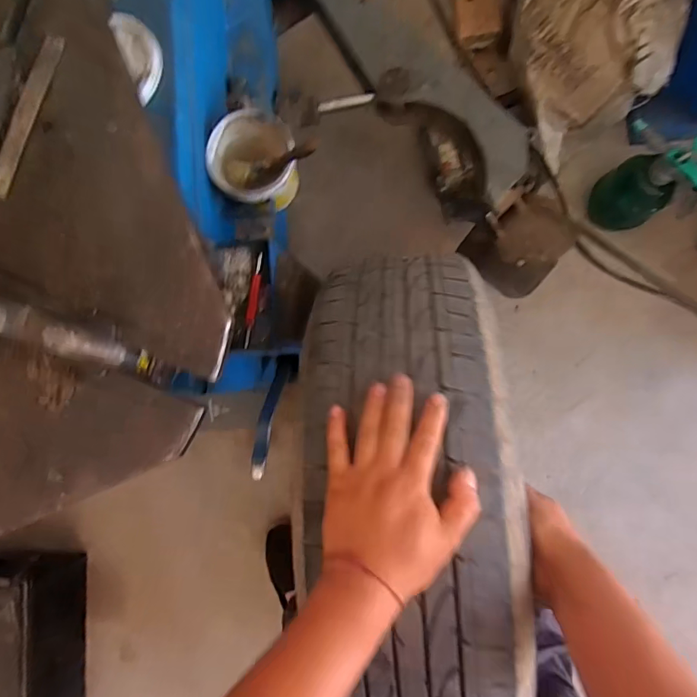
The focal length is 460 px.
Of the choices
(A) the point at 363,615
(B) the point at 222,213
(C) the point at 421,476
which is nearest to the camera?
(A) the point at 363,615

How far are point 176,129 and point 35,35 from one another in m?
0.19

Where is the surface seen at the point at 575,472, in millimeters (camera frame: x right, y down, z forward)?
(493, 269, 1018)

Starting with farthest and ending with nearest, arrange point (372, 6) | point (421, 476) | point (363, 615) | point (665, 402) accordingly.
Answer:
1. point (665, 402)
2. point (372, 6)
3. point (421, 476)
4. point (363, 615)

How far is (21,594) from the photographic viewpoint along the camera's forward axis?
957 mm

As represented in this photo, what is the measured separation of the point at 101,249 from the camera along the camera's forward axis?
40.1 cm

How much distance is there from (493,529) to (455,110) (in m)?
0.66

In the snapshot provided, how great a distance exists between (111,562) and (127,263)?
106.2cm

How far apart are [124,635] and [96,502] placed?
373 mm

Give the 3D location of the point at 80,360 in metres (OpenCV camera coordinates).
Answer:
(-0.229, 0.010, 0.395)

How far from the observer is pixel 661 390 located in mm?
976

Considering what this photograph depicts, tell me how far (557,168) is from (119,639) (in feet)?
5.06

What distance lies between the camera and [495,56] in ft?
3.49

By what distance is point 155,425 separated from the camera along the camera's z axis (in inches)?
15.57

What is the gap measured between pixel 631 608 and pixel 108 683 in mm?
1319

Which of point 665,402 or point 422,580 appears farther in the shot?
point 665,402

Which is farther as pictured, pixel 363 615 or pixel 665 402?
pixel 665 402

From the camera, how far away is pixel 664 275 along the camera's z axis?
1062 millimetres

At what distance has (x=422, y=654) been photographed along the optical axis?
1.288 feet

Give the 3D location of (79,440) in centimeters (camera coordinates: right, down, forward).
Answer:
(-23.8, 8.1, 40.8)

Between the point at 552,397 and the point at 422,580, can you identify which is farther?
the point at 552,397

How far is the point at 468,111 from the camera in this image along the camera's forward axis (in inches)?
29.89

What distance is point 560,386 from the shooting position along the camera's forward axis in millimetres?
1018
